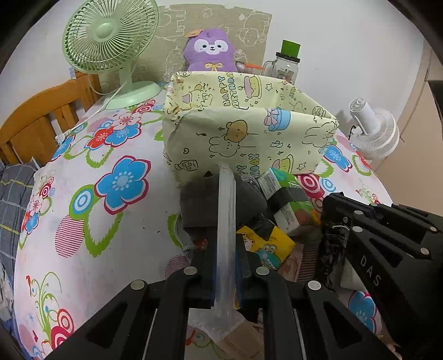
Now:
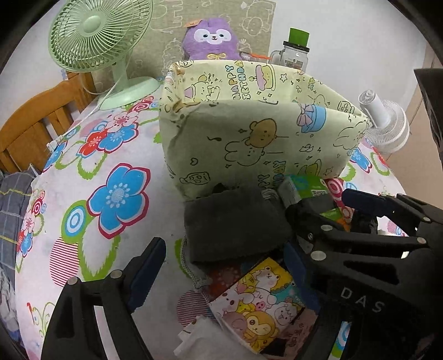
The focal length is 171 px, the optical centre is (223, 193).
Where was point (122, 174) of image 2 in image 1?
[127, 164]
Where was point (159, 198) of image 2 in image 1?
[157, 183]
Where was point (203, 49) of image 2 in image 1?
[202, 58]
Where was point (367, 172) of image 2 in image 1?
[346, 171]
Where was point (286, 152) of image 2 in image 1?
[258, 147]
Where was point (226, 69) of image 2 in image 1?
[218, 79]
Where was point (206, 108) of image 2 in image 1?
[195, 112]
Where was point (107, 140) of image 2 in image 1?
[113, 136]
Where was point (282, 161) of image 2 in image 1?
[256, 154]
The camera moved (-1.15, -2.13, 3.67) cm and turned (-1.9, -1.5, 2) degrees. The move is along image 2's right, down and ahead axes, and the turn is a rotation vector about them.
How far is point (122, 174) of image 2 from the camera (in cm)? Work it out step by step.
In image 1: (127, 164)
Lens distortion: too large to triangulate
Estimated depth: about 18.2 cm
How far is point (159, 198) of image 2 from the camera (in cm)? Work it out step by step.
In image 1: (157, 183)
Lens distortion: small
Corrected for the turn = (157, 183) rotated by (1.9, 1.5, -2) degrees = (162, 180)
Shift in y = 180 - 198 = -18 px
Pixels from centre = 180 - 193 = -13 px
Depth = (focal length * move down - pixels from centre * move ahead) / shift = (171 * (-2.13) - (-13) * 3.67) / (-18) = (-364.23 - (-47.71)) / (-18) = -316.52 / (-18) = 17.6 cm
